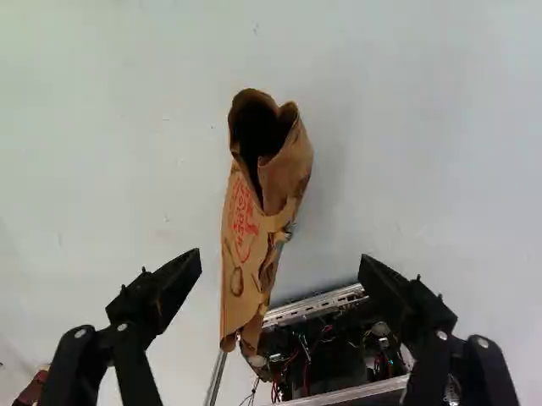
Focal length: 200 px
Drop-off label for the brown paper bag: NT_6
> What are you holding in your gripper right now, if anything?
Nothing
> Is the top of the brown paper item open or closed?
Open
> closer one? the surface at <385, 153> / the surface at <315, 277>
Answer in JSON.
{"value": "surface at <385, 153>"}
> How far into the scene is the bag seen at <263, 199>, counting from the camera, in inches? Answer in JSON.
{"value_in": 8.2}
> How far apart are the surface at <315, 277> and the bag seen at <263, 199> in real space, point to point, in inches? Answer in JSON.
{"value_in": 19.0}
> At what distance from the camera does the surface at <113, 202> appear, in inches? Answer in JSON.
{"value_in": 21.4}
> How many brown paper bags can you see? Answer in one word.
One
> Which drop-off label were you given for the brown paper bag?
The drop-off label for the brown paper bag is NT_6.
